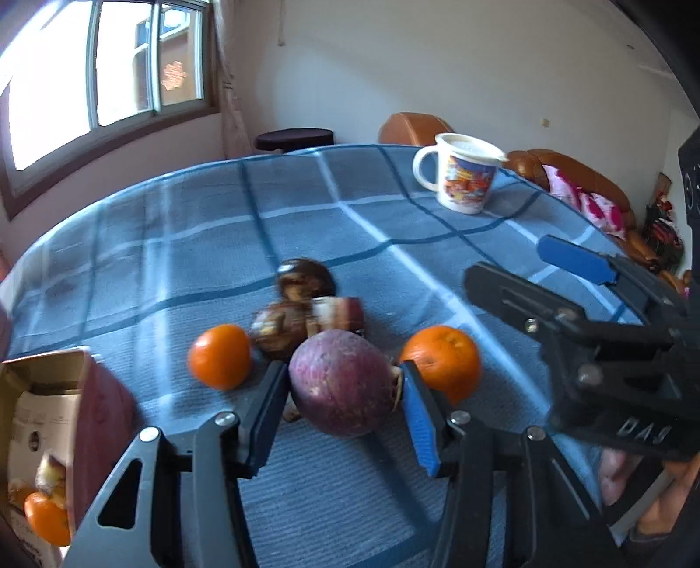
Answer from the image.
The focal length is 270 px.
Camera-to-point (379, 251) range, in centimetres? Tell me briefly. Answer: Depth: 24.1 cm.
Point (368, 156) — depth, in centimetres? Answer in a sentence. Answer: It's 34.5 cm away.
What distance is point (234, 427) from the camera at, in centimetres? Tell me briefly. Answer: 7.2 cm or so.
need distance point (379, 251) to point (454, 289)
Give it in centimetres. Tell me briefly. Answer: About 7.7 cm apart.
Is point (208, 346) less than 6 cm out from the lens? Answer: No.
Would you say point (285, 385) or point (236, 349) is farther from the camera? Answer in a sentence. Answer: That's point (236, 349).
